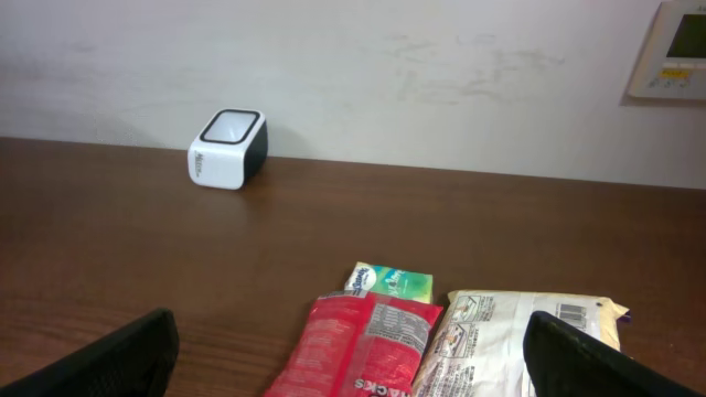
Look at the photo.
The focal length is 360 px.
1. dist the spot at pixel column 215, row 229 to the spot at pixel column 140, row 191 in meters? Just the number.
0.172
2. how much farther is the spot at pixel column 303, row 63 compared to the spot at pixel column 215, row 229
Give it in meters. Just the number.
0.130
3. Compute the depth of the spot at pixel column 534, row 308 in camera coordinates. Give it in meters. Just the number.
0.265
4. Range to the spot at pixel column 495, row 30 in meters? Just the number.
0.511
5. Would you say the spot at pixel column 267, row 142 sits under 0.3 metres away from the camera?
no
